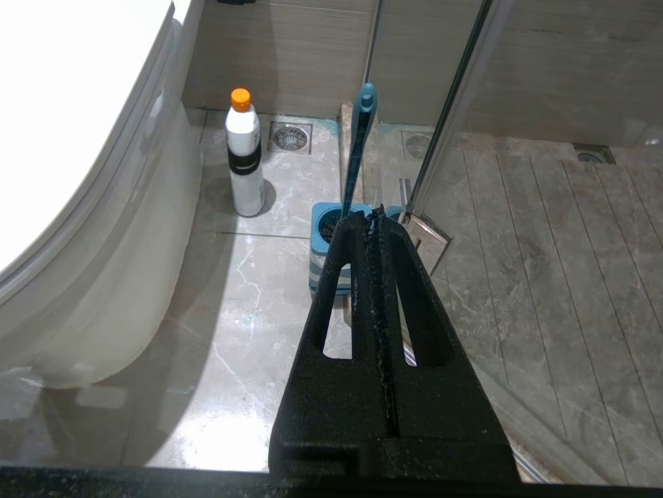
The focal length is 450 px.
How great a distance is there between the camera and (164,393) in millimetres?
695

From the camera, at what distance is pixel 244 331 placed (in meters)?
0.760

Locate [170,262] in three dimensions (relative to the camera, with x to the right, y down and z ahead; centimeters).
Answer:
(-27.7, 2.4, 75.8)

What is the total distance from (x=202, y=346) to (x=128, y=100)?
0.434 meters

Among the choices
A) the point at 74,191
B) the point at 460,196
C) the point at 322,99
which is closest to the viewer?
the point at 74,191

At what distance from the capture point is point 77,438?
0.655 m

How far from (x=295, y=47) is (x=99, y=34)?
51.2 cm

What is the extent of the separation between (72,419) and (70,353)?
18.4 centimetres

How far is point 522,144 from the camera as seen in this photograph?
376 millimetres

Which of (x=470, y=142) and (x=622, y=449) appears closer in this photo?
(x=470, y=142)

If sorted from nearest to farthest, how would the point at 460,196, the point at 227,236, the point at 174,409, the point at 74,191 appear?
the point at 74,191 < the point at 460,196 < the point at 174,409 < the point at 227,236

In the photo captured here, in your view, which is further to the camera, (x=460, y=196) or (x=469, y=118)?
(x=460, y=196)

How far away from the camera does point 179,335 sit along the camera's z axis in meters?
0.747

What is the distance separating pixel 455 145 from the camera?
0.410 metres

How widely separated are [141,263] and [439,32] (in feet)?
2.245

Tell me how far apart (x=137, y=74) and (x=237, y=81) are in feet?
1.827

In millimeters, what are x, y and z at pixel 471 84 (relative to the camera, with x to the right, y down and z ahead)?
(113, -133, 360)

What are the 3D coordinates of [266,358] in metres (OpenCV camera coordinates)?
(-0.109, 0.184, 0.739)

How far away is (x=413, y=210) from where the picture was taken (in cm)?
50.0

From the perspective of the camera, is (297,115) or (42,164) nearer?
(42,164)

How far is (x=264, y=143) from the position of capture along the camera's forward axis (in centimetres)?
100.1

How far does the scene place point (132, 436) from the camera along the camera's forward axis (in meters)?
0.660

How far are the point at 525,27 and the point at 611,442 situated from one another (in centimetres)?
67.9
